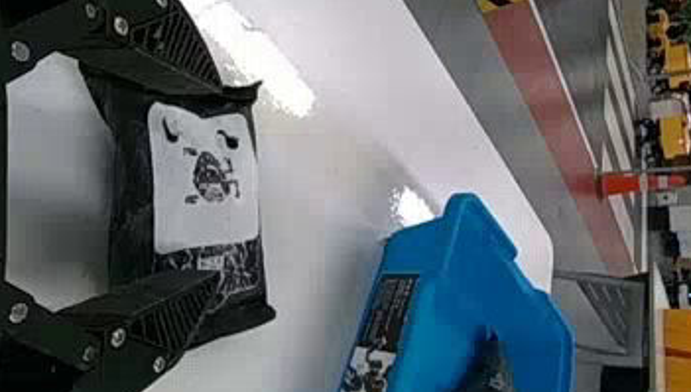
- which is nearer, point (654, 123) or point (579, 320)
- That's point (579, 320).
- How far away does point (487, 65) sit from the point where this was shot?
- Around 2.45 meters.
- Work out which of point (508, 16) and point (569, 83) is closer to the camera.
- Point (508, 16) is nearer.
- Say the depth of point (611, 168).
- About 5.22 meters from the camera.
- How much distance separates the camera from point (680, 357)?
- 1.74 meters from the camera.
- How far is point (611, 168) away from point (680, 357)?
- approx 4.13 meters
